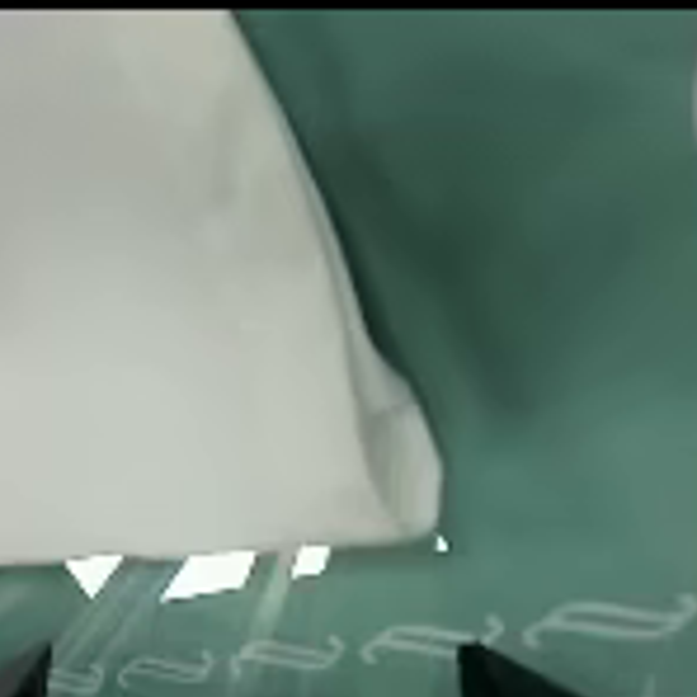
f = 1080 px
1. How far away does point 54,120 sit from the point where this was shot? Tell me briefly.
18.5 centimetres, roughly.
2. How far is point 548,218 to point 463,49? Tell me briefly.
About 2.8 centimetres apart.
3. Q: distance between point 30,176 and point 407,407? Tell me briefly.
Around 7.9 centimetres, point to point.
